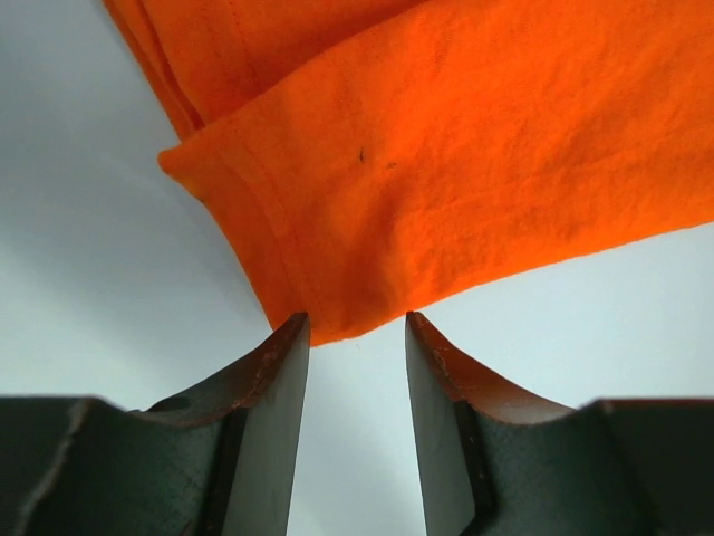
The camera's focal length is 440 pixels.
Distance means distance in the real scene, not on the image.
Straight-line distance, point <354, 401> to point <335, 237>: 9 centimetres.
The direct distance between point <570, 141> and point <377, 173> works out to 6 centimetres.
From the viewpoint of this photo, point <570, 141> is 14 centimetres away.
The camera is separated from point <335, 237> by 15 centimetres.
